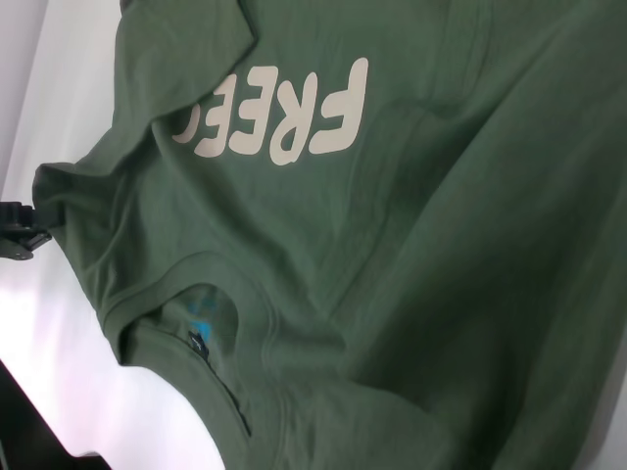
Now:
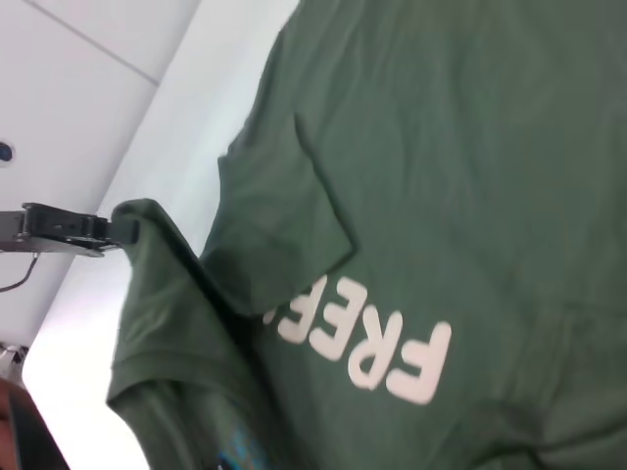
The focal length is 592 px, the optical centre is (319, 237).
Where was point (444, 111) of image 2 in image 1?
out of view
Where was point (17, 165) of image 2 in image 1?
out of view
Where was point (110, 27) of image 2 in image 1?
out of view
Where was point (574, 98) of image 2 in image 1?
out of view
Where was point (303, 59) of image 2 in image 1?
out of view
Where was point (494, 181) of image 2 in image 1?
out of view
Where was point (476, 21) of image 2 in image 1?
out of view
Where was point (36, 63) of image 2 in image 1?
out of view
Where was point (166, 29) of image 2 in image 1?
out of view
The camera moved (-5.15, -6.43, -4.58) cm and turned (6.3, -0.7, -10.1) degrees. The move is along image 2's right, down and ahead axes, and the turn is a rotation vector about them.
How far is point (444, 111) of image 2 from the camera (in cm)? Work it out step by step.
Match in image 1: out of view, so can't triangulate
Depth ≈ 40.6 cm
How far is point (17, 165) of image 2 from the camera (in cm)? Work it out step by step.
Match in image 1: out of view, so can't triangulate
Depth ≈ 79.4 cm
